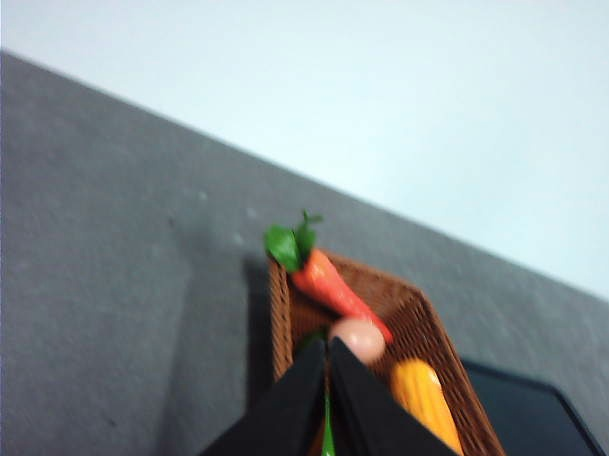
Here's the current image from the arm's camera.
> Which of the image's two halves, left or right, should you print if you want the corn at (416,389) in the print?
Right
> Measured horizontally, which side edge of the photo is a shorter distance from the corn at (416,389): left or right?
Right
